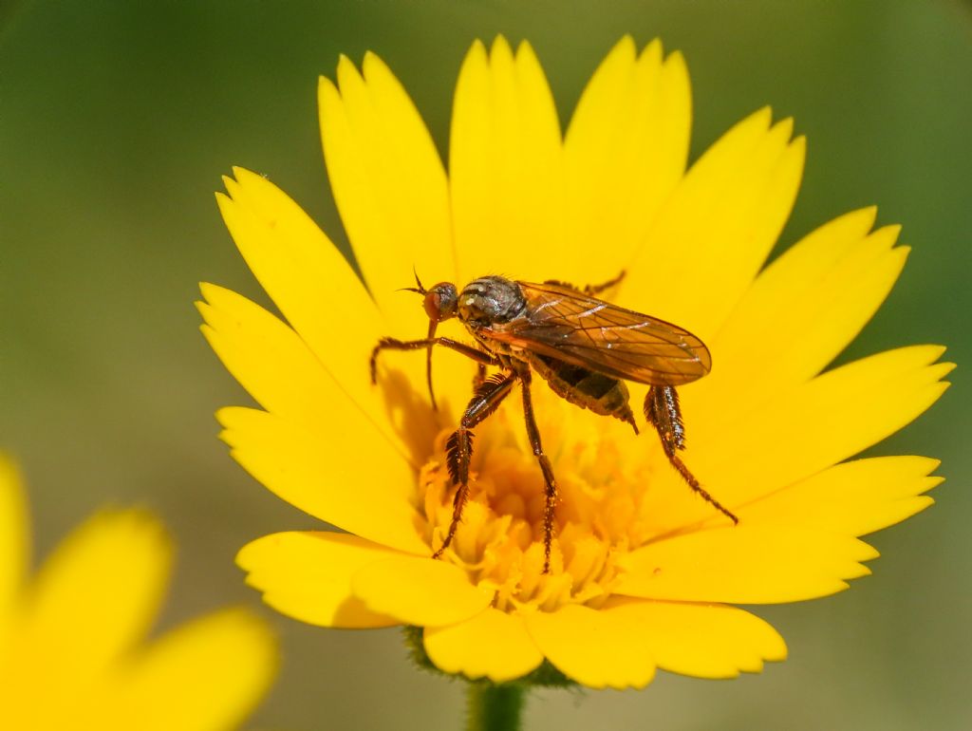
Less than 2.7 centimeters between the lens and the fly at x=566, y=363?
nope
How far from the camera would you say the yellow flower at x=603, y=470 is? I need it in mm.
57
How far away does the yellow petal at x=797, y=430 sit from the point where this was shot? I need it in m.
0.055
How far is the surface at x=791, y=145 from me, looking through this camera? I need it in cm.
6.0
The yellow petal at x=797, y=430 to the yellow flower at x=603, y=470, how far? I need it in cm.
0.6
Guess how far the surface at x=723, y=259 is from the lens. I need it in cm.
5.9
